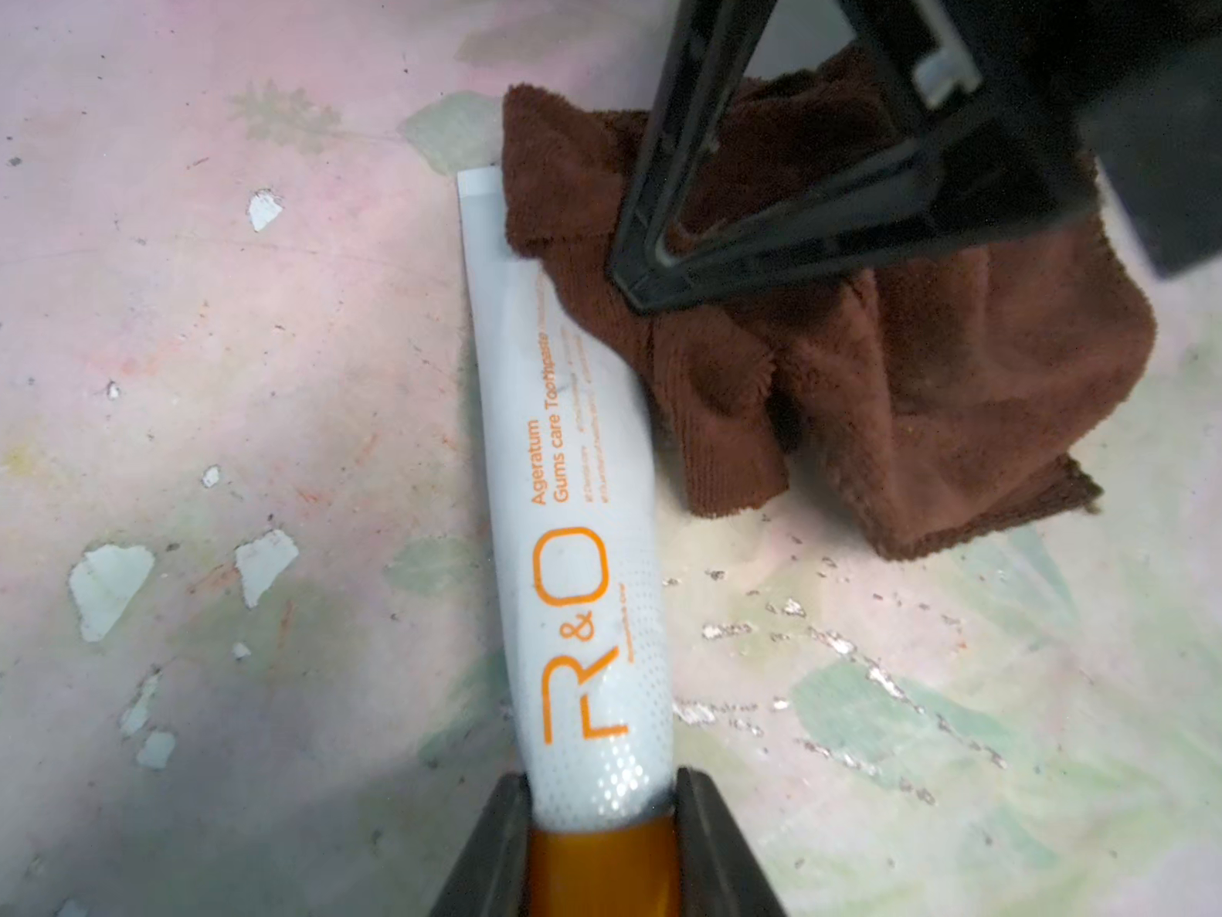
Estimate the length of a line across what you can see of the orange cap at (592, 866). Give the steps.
Actual span ≈ 2.3 cm
Edge pixels: (528, 866), (678, 866)
Span in pixels = 678 − 528 = 150 px
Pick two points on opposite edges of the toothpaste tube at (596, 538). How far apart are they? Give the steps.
Actual span ≈ 3.2 cm
Edge pixels: (494, 548), (654, 533)
Span in pixels = √((654 − 494)² + (548 − 533)²) = 161 px
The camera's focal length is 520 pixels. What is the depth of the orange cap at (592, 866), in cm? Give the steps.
Distance from the camera = focal length × actual span / span in pixels = 520 × 2.3 / 150 = 8.0 cm
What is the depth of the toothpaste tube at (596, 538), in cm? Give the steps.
Distance from the camera = focal length × actual span / span in pixels = 520 × 3.2 / 161 = 10.3 cm
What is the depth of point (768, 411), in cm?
12.1
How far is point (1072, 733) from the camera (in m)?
0.115
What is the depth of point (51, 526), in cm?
12.0
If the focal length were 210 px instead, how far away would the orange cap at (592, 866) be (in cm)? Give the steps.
Distance from the camera = focal length × actual span / span in pixels = 210 × 2.3 / 150 = 3.2 cm
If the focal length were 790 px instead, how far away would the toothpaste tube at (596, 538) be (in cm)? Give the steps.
Distance from the camera = focal length × actual span / span in pixels = 790 × 3.2 / 161 = 15.7 cm
